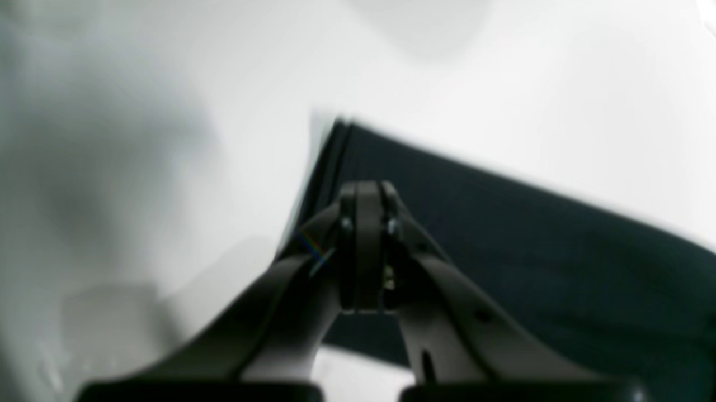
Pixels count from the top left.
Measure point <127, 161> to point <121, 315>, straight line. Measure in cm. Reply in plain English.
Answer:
Measured point to point, point <127, 161> and point <121, 315> are 11.1 cm apart.
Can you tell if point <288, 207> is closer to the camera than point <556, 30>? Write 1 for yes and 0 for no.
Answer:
1
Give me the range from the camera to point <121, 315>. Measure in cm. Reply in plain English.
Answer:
The camera sees point <121, 315> at a depth of 20.9 cm.
